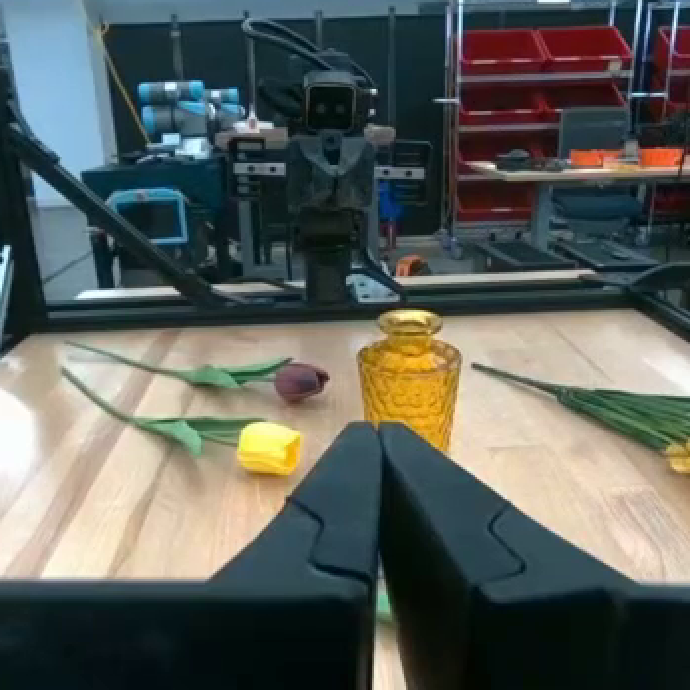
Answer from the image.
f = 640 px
Prompt: Would the gripper have to move left or right to meet the dark red tulip?
Response: Left.

Prompt: How far into the scene is the dark red tulip, counting from the camera?
Response: 0.540 m.

